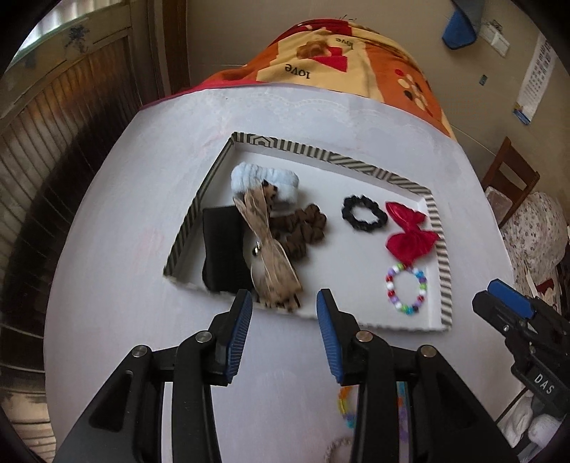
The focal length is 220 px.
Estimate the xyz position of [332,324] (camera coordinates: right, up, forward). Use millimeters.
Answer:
(21, -37, 88)

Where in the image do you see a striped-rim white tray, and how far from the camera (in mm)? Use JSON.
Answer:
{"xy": [438, 228], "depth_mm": 268}

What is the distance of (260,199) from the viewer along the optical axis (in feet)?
0.743

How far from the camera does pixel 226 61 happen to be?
51.8cm

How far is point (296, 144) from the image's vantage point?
293 mm

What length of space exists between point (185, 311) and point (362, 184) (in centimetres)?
30.0

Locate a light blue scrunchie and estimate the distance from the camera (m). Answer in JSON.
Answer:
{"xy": [262, 176], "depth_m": 0.251}

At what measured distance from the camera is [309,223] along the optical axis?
25.1 centimetres

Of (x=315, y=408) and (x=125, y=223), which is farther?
(x=125, y=223)

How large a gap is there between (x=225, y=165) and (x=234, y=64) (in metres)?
0.531

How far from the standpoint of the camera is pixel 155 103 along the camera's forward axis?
323mm

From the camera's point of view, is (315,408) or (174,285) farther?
(174,285)

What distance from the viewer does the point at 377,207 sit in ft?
0.956

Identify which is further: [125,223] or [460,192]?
[460,192]

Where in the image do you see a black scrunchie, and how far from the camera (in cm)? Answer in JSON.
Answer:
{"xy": [363, 214], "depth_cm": 29.3}

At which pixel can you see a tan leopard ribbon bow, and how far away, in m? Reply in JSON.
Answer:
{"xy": [271, 256], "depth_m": 0.211}

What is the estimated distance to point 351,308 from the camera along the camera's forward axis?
22.8 centimetres

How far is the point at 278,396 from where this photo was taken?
0.176 m

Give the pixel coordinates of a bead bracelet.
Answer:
[406,289]

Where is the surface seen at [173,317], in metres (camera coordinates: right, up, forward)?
(-0.116, -0.082, 0.197)

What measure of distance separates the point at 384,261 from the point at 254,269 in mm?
168

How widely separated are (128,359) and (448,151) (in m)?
0.598

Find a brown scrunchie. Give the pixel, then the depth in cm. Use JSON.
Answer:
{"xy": [306, 228], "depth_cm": 24.4}
